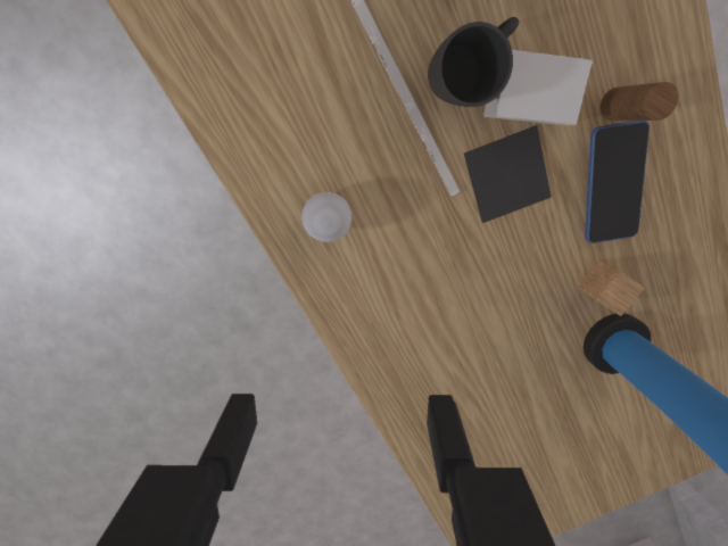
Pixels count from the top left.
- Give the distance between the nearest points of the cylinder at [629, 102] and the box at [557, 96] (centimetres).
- 4.5 cm.
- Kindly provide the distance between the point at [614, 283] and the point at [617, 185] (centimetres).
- 12.2 cm.
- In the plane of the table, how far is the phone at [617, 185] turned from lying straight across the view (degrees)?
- 82°.
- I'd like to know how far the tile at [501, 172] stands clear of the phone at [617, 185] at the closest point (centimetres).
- 4.7 cm.
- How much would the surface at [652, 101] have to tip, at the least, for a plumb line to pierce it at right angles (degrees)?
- 0°.
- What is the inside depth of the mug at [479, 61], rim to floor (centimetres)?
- 6.8 cm.
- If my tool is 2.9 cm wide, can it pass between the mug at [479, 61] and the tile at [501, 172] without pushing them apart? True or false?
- True.
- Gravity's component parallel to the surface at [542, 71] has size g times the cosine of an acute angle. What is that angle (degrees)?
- 90°.
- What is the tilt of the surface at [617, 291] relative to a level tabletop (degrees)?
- 0°.
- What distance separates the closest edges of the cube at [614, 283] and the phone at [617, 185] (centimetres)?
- 2.7 cm.
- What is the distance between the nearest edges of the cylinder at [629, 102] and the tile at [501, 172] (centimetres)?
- 7.7 cm.
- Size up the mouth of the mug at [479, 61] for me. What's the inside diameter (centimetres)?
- 6.6 cm.
